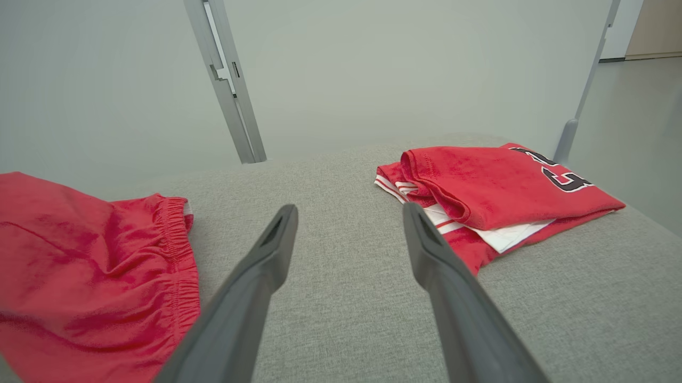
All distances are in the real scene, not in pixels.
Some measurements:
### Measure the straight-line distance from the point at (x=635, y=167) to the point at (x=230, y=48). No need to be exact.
1509 millimetres

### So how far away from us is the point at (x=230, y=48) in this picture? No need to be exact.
608 millimetres

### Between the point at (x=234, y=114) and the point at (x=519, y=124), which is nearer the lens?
The point at (x=234, y=114)

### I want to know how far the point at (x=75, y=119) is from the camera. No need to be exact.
641 millimetres

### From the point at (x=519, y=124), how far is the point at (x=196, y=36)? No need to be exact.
910 millimetres

